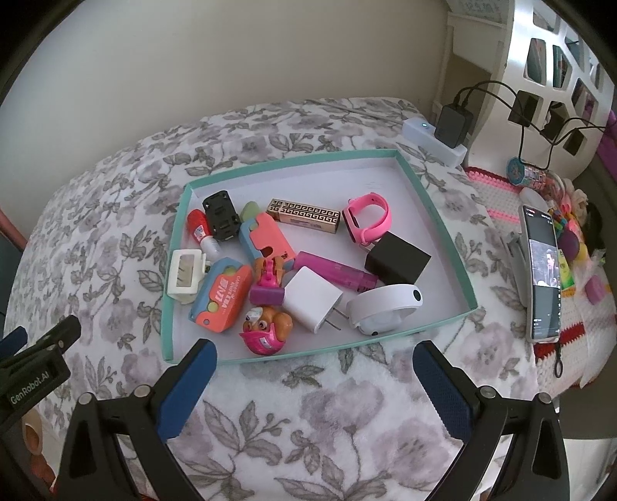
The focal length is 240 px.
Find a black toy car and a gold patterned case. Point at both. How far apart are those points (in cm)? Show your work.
Black toy car: at (220, 215), depth: about 24.7 cm
Gold patterned case: at (304, 215), depth: about 24.8 cm
Offset in the image plane: about 9.4 cm
Depth offset = 24.8 - 24.7 = 0.1 cm
Total distance = sqrt(offset in the image plane^2 + depth offset^2) = sqrt(9.4^2 + 0.1^2) = 9.4 cm
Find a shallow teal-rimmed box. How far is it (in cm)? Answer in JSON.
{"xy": [435, 215], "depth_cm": 23.3}
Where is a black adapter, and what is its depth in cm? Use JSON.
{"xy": [451, 125], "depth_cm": 26.2}
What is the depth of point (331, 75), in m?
0.406
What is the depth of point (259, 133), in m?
0.368
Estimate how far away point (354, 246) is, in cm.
24.6
